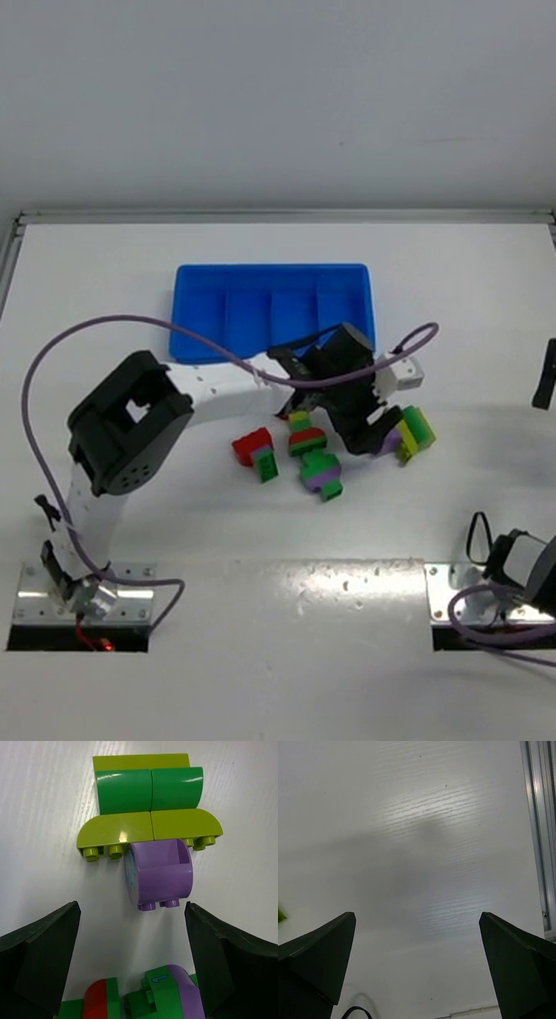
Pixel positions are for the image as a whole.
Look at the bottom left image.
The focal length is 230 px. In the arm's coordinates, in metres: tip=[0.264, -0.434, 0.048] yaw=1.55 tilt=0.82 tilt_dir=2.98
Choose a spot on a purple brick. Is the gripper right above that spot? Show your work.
Purple brick: pixel (160, 875)
Going straight down, the gripper lands at: (126, 900)
Error right in the image ~ 0.015 m
Error up in the image ~ 0.022 m
Image right, in the arm's axes = (cos(yaw), sin(yaw)) = (cos(1.55), sin(1.55)) = (0.021, 1.000)
Image up, in the arm's axes = (-sin(yaw), cos(yaw)) = (-1.000, 0.021)
Move = error right * image right + error up * image up = 0.015 * (0.021, 1.000) + 0.022 * (-1.000, 0.021) = (-0.022, 0.015) m
Target = tip + move = (0.264, -0.434) + (-0.022, 0.015) = (0.242, -0.419) m
Distance to move = sqrt((-0.022)**2 + 0.015**2) = 0.027 m
Lined up (within 0.02 m)? 0.027 >= 0.02, so no
